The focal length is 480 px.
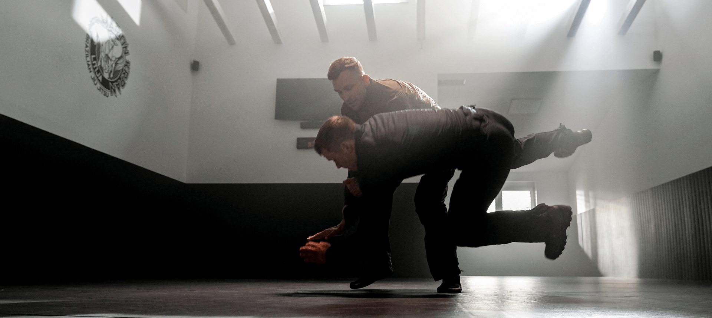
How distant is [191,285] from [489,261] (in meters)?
5.70

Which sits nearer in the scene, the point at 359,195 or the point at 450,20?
the point at 359,195

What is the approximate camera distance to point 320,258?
188cm

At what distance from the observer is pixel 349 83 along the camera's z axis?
6.85 ft

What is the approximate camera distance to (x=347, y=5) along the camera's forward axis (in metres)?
5.10

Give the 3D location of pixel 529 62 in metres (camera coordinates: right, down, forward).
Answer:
(1.79, -0.99, 4.96)

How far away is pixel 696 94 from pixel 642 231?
1755 mm

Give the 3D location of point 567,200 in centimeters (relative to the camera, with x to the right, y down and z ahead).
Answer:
(397, 78, 904)

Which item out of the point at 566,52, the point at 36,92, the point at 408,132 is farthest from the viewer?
the point at 566,52

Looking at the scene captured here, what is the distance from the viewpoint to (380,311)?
1253 mm

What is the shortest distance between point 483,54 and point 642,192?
7.61 ft

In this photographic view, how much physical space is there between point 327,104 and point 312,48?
66 centimetres

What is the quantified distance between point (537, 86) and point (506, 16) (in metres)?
1.07

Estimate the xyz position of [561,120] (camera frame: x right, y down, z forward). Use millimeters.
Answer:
(3056, -572, 7180)

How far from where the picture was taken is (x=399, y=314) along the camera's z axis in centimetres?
116

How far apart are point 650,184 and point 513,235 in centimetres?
424

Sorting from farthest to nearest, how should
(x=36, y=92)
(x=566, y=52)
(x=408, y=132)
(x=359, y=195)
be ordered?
(x=566, y=52) > (x=36, y=92) > (x=359, y=195) > (x=408, y=132)

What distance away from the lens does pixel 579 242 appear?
7.75 meters

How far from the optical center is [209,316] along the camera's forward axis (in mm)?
1122

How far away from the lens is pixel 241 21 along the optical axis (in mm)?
5293

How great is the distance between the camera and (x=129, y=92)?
4062 mm

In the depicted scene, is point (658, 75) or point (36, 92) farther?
point (658, 75)

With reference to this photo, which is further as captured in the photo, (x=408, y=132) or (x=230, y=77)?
(x=230, y=77)
